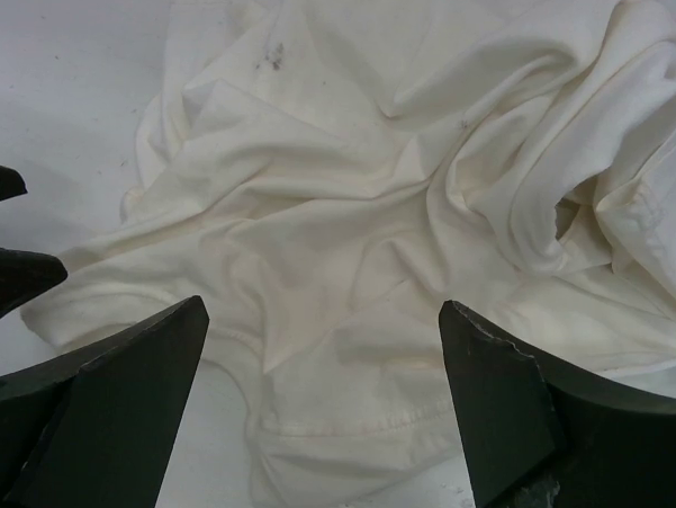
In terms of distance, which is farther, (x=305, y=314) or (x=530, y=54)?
(x=305, y=314)

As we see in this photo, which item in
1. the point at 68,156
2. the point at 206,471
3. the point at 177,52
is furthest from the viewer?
the point at 68,156

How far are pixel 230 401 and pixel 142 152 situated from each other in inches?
7.12

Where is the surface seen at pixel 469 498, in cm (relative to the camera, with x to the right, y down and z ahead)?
(7.2, 13.4, 23.6)

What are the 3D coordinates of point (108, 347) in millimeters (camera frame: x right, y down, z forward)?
(-53, 22, 101)

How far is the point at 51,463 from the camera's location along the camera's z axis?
0.07 m

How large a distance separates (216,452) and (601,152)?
256 millimetres

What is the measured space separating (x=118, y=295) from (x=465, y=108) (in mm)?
217

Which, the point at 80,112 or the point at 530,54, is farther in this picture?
the point at 80,112

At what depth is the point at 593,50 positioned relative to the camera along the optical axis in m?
0.20

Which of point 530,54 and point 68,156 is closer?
point 530,54

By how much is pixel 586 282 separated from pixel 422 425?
0.13 m

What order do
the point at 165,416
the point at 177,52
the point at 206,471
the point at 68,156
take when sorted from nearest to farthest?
the point at 165,416, the point at 206,471, the point at 177,52, the point at 68,156

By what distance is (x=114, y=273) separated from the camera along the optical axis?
0.25 meters

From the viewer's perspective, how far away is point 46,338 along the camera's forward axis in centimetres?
25.5

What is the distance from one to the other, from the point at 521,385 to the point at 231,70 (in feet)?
0.86

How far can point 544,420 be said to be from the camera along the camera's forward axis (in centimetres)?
7.7

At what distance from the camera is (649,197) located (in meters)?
0.23

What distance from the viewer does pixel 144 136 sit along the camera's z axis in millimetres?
314

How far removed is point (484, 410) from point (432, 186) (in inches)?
5.87

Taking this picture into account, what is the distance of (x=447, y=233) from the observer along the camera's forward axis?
24.3cm

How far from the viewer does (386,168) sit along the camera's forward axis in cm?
24.9

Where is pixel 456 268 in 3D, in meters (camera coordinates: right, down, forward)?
(0.065, 0.008, 0.244)
